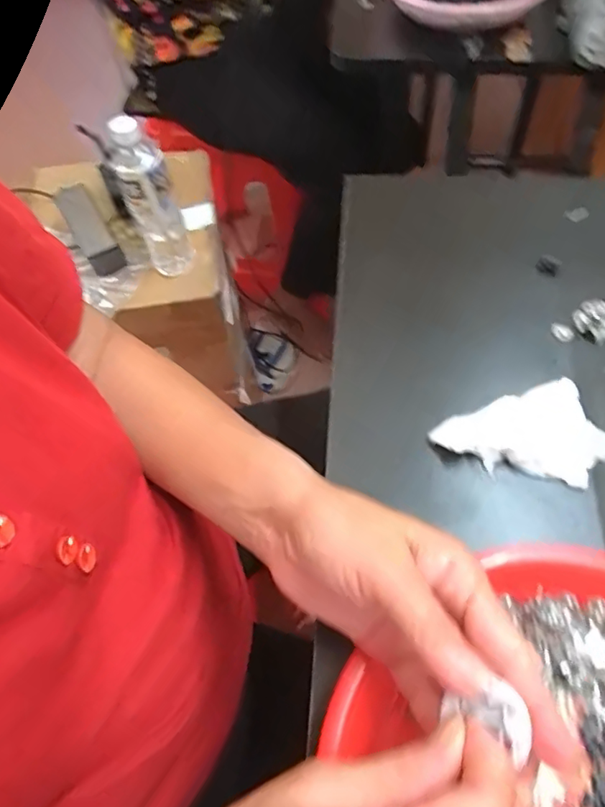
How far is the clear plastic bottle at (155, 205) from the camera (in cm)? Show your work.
Edge pixels: (117, 115), (182, 274)
Physical span: about 22.9 cm
Span in the image = sqrt((182 - 117)^2 + (274 - 115)^2) = 172 px
Focal length: about 550 px
Distance = focal length * physical span / span in the image = 550 * 22.9 / 172 = 73.2 cm
